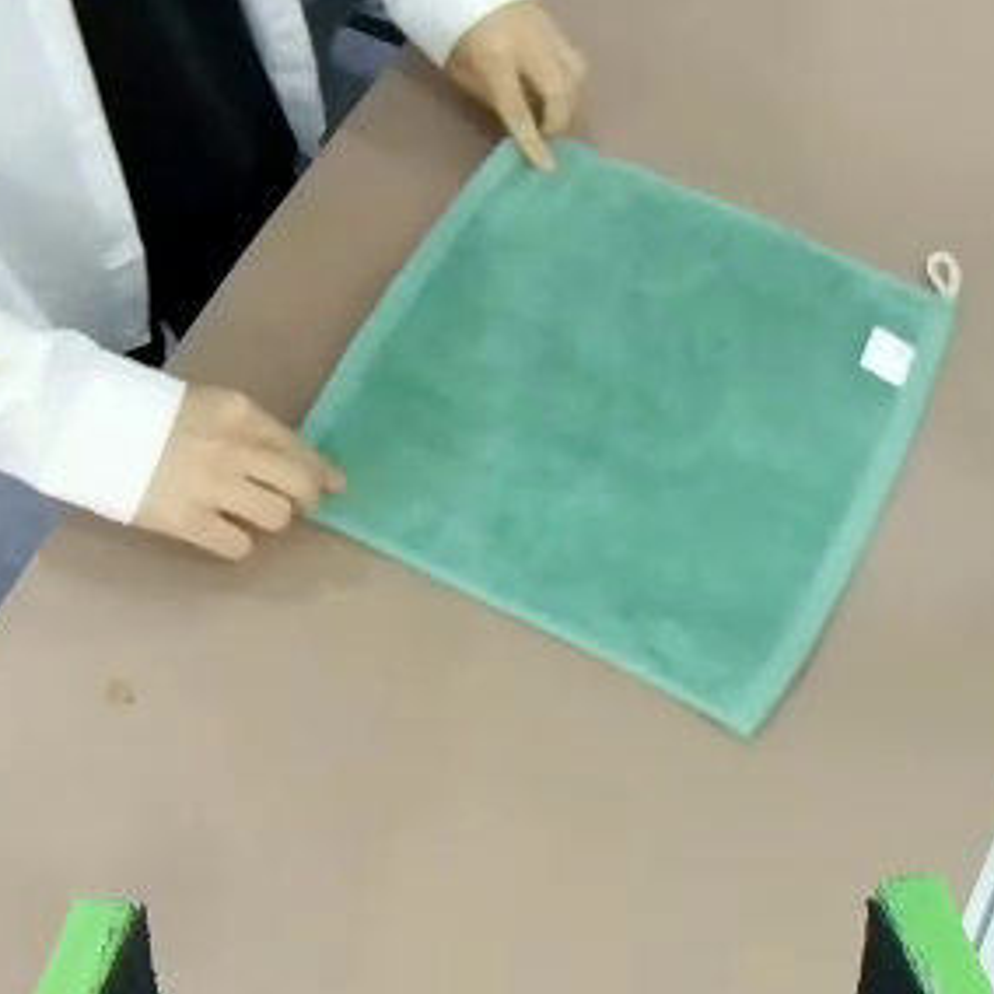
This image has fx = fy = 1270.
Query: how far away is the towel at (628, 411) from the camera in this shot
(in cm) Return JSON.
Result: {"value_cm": 79.3}
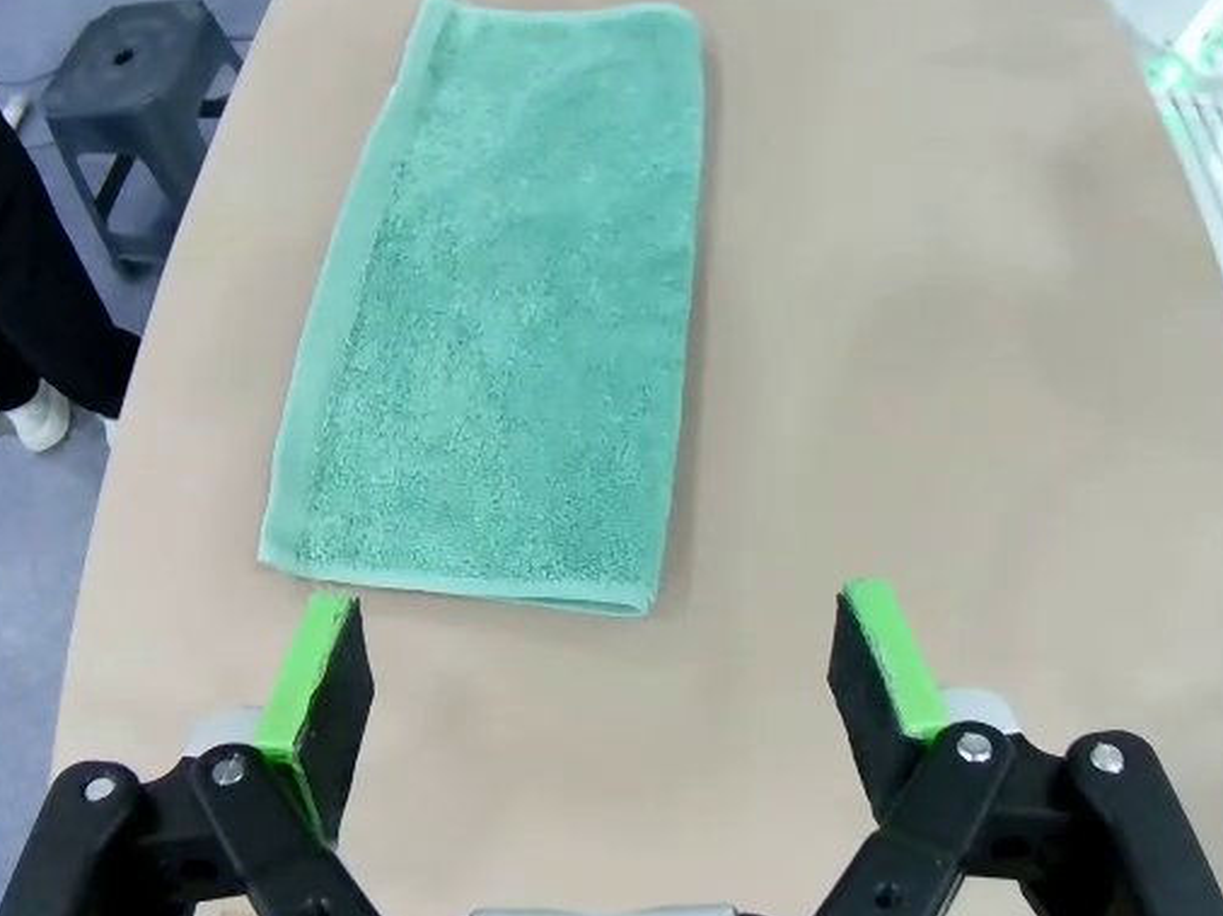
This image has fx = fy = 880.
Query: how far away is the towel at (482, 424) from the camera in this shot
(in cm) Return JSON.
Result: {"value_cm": 38.5}
